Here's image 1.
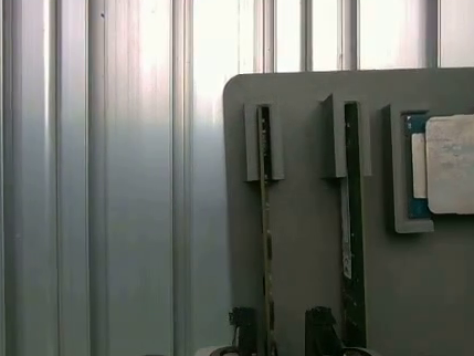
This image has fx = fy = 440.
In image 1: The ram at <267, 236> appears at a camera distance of 18.2 centimetres.
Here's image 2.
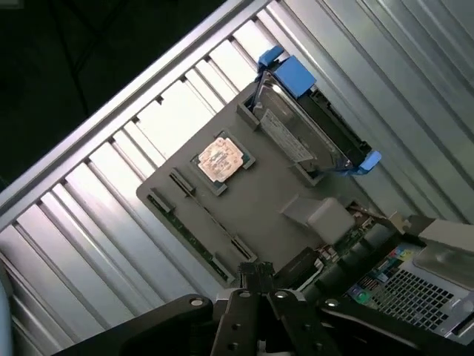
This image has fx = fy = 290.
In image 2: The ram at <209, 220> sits 36.0 centimetres from the camera.
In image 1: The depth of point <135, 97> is 20.8 centimetres.
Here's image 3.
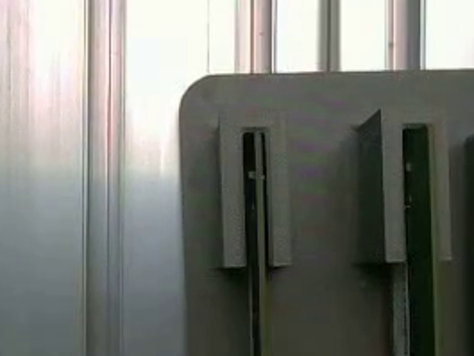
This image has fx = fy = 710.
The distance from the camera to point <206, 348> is 17.6 centimetres.
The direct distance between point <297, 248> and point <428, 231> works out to 3.7 centimetres.
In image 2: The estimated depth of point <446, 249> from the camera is 28.4 centimetres.
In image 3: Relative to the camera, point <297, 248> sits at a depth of 18.0 centimetres.
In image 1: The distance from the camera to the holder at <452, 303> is 19.9 centimetres.
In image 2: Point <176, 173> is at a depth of 33.7 centimetres.
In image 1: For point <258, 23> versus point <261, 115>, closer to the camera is point <261, 115>.
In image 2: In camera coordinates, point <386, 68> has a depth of 37.4 centimetres.
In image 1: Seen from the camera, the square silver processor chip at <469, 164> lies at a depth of 18.6 centimetres.
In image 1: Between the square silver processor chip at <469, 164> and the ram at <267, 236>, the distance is 9.4 centimetres.
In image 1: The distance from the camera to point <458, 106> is 19.9 centimetres.
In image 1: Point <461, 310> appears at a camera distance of 19.9 centimetres.
